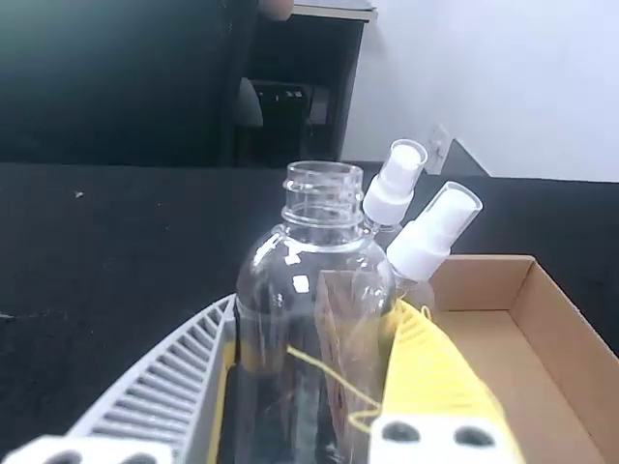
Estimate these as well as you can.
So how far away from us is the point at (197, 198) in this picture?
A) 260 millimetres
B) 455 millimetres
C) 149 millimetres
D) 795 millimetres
B)

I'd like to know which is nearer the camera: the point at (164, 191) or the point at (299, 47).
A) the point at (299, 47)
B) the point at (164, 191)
B)

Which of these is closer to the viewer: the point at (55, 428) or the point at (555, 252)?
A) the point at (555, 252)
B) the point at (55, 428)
B)

